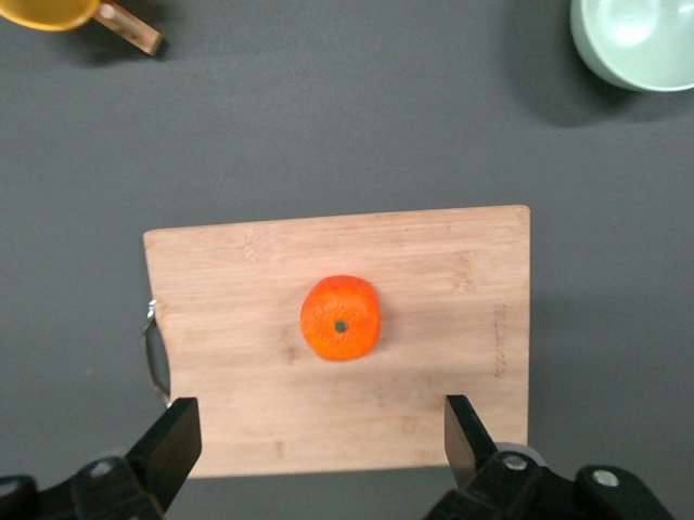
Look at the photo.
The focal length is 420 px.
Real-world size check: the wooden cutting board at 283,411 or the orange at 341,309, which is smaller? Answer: the orange
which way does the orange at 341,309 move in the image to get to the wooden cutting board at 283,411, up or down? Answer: down
